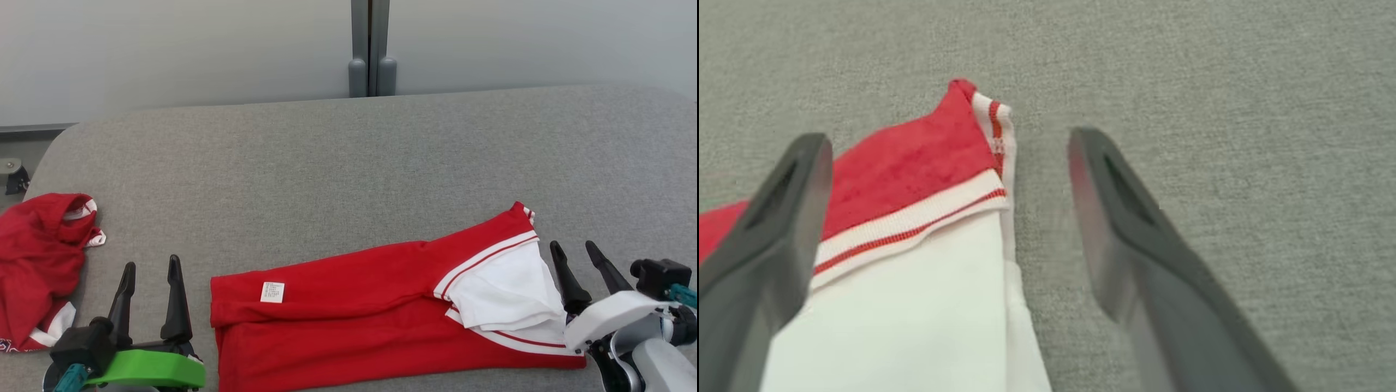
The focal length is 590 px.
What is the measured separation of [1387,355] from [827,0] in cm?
31.4

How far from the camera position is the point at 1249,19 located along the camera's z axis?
0.891ft

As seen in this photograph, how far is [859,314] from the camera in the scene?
0.586 feet

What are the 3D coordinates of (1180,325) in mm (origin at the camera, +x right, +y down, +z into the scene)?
(15, 15, 79)

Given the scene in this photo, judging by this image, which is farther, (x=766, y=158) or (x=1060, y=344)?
(x=766, y=158)

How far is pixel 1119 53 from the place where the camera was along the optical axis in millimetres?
266

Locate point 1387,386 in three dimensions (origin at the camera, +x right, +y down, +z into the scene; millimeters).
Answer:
(85, 47, 178)

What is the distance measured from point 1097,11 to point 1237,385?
24.2 cm

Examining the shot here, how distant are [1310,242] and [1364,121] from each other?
0.189 ft

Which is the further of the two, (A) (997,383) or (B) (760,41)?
(B) (760,41)

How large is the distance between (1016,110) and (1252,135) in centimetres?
8.8

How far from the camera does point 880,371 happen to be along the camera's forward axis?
0.169 metres

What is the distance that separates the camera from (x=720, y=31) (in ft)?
1.072

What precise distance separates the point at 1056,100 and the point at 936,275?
0.098m

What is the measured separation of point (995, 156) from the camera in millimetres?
209

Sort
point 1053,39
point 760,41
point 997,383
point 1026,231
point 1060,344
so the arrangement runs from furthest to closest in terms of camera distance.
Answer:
point 760,41, point 1053,39, point 1026,231, point 1060,344, point 997,383

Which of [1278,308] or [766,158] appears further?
[766,158]

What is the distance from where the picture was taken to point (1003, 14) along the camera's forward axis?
0.972ft

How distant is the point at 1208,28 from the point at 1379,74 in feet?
0.214

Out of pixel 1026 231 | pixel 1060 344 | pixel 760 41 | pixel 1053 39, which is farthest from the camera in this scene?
pixel 760 41

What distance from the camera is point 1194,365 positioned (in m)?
0.074

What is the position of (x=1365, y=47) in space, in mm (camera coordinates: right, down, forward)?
(124, -60, 253)

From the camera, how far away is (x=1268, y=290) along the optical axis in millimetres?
194
